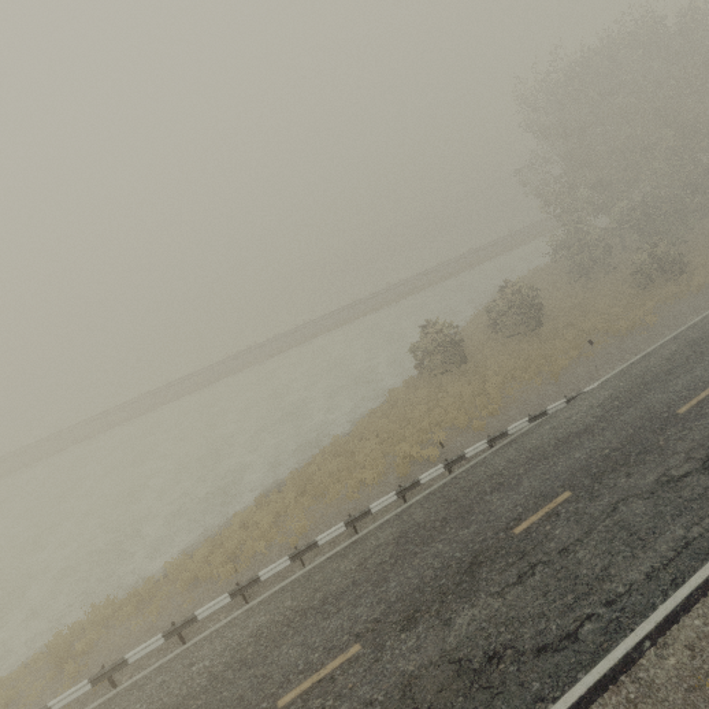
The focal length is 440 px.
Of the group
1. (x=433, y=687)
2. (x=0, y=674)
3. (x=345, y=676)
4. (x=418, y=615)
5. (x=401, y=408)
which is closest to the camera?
(x=433, y=687)

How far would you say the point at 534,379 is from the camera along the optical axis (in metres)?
20.9

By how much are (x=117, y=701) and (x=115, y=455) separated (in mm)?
24379

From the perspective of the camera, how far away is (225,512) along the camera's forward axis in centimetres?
2023

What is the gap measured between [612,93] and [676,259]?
37.6 ft

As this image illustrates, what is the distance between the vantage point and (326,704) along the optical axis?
1032cm

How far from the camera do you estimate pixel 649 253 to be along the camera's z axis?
86.0ft

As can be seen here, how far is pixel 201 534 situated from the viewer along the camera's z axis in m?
19.2

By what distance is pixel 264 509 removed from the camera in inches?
715

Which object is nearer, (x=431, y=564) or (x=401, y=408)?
(x=431, y=564)

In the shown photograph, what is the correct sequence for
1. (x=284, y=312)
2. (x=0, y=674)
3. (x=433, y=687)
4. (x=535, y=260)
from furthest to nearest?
1. (x=284, y=312)
2. (x=535, y=260)
3. (x=0, y=674)
4. (x=433, y=687)

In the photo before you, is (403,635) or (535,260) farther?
(535,260)

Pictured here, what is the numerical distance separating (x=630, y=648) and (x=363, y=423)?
1417 centimetres

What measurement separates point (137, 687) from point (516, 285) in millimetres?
24178

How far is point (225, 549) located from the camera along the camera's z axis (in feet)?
54.2

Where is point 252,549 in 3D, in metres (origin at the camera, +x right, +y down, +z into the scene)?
(-3.72, 7.05, 16.28)

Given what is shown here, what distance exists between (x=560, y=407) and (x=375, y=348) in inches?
724

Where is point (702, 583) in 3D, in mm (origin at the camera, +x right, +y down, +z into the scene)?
(7670, 5029, 10049)

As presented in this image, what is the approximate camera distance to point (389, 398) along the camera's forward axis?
23785mm

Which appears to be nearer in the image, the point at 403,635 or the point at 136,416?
the point at 403,635
